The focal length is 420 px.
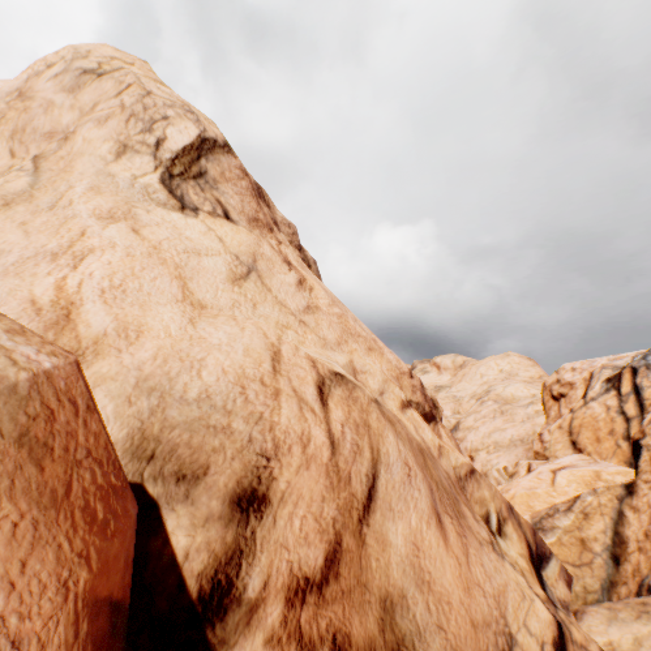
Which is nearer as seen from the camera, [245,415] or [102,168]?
[245,415]

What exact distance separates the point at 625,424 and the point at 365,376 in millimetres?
24301

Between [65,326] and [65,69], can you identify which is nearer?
[65,326]

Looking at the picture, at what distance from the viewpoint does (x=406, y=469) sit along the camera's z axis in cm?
558

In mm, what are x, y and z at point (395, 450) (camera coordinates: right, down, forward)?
(907, 1658, 5669)

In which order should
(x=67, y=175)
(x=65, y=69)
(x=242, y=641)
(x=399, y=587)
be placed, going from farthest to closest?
(x=65, y=69)
(x=67, y=175)
(x=399, y=587)
(x=242, y=641)

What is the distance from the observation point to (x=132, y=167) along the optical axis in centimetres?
779

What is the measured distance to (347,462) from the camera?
5153 millimetres

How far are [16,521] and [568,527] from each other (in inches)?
855

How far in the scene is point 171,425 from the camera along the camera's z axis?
4.10 metres

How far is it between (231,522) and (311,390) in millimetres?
1985

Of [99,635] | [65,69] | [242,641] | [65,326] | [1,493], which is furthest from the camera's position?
[65,69]

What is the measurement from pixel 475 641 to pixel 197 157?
952 cm

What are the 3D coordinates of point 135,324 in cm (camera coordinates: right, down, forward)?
(-229, -2, 481)

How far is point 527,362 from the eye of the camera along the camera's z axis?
49.1 meters

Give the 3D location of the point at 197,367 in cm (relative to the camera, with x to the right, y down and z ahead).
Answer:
(-151, 49, 478)

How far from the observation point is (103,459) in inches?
107

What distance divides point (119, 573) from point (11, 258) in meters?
4.23

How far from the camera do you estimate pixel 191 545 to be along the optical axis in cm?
350

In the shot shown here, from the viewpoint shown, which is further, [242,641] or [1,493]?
[242,641]

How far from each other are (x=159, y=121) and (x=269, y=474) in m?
8.15

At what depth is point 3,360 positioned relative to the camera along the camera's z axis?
234cm

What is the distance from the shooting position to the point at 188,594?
129 inches
